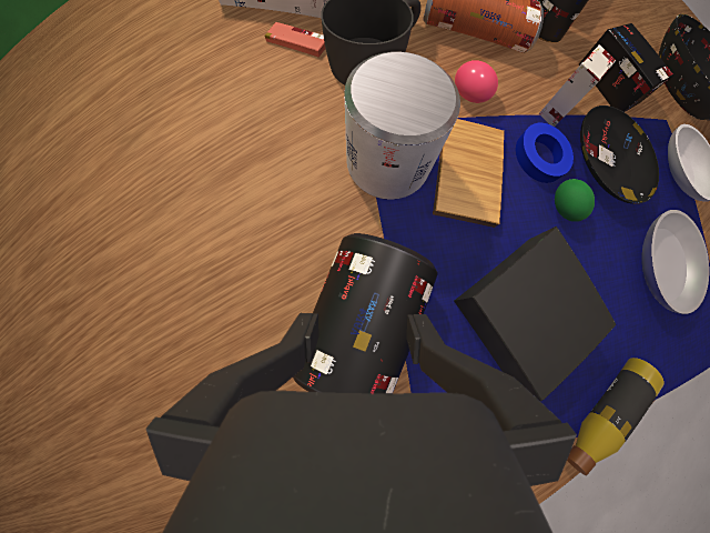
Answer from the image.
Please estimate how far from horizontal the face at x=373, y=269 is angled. 13 deg.
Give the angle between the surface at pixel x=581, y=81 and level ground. 90 deg.
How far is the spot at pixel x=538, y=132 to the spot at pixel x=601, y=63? 95 mm.
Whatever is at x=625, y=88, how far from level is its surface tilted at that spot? 90 deg.
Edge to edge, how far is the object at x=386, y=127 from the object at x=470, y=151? 8 mm.
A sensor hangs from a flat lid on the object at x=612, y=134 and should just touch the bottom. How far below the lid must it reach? 25 mm.
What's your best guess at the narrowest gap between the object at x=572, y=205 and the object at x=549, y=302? 37 mm.
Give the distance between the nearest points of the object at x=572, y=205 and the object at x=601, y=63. 68 mm.
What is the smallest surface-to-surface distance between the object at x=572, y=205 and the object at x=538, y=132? 7 mm.
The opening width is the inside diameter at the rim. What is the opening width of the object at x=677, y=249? 104 mm.
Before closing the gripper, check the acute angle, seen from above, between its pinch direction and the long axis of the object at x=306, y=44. 26 deg.
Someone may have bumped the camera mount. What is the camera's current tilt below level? 82 deg.
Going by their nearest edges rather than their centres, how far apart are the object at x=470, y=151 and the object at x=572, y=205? 54 mm.
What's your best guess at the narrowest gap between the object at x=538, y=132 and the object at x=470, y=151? 18 mm.
